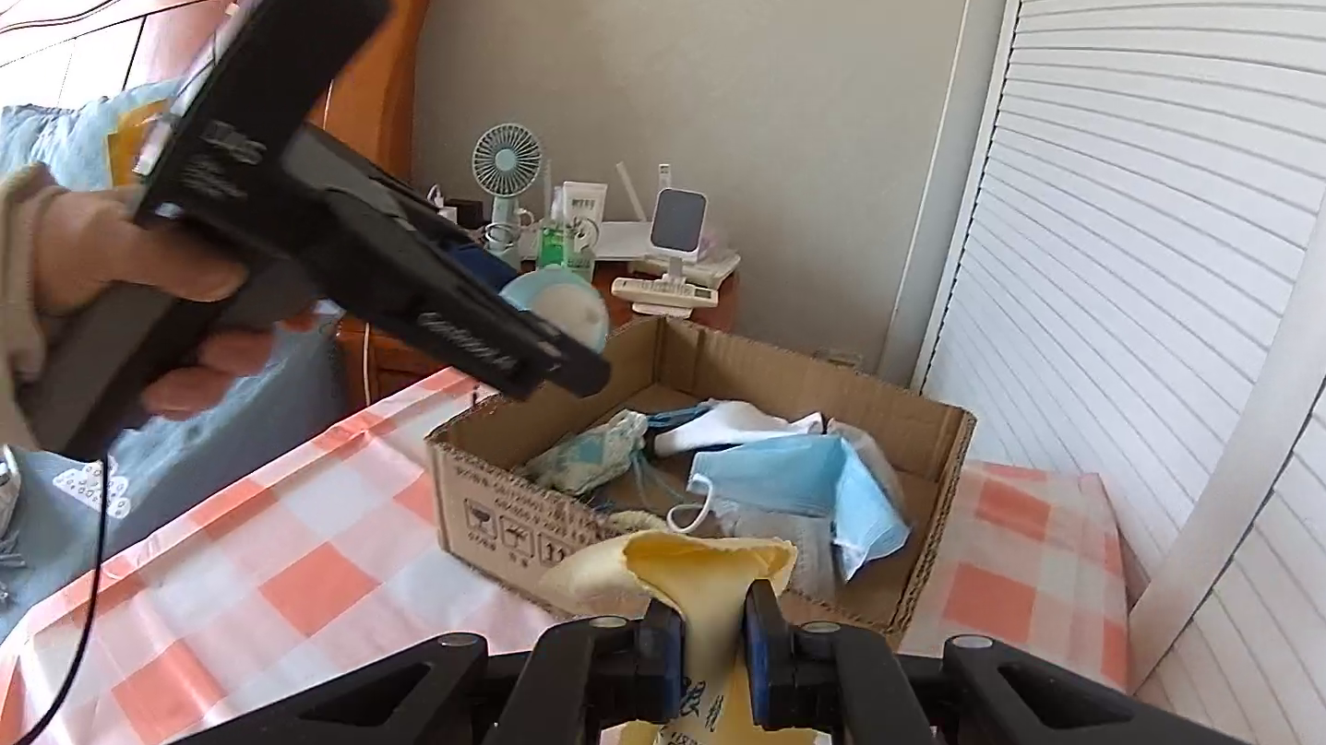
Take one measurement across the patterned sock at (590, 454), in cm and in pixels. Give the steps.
Real span ~ 3.6 cm
Edges: (578, 433), (607, 483)
Span in pixels = sqrt((607 - 578)**2 + (483 - 433)**2) = 58 px
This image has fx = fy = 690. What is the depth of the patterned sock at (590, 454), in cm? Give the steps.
Distance = focal length * real span / span in pixels = 690 * 3.6 / 58 = 42.8 cm
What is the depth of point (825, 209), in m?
1.054
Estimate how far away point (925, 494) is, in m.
0.473
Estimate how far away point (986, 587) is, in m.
0.409
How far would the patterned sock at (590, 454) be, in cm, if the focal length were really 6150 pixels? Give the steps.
Distance = focal length * real span / span in pixels = 6150 * 3.6 / 58 = 381.7 cm
